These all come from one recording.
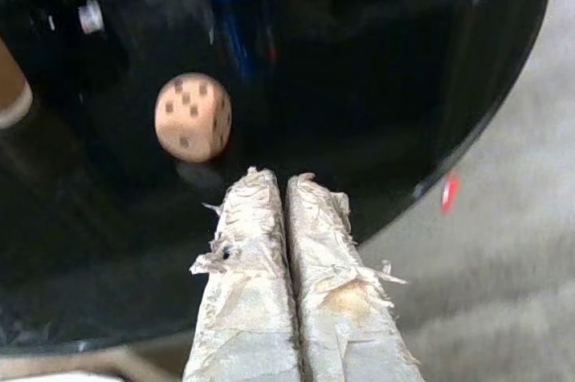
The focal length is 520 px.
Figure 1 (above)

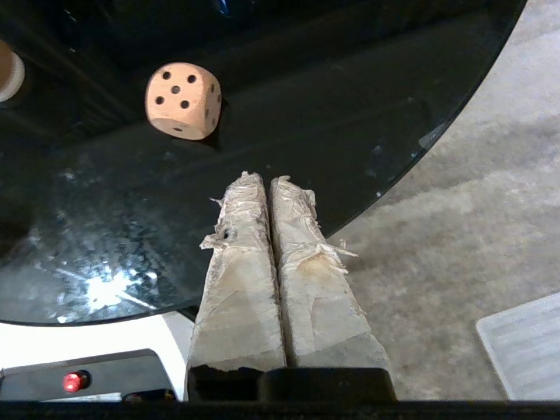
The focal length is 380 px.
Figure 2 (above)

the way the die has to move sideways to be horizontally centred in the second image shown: right.
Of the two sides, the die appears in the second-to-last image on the left.
